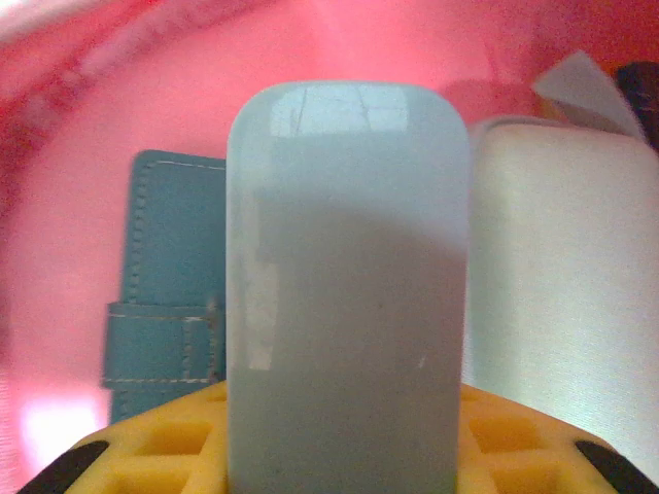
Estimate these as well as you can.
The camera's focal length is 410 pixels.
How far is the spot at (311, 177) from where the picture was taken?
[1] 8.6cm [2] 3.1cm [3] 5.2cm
3
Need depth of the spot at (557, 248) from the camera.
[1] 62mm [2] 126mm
2
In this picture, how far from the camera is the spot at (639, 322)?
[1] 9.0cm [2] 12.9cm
2
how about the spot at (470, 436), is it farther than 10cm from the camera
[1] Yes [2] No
2
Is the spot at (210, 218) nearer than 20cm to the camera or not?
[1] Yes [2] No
1
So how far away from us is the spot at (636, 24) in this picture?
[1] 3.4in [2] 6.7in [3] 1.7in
2
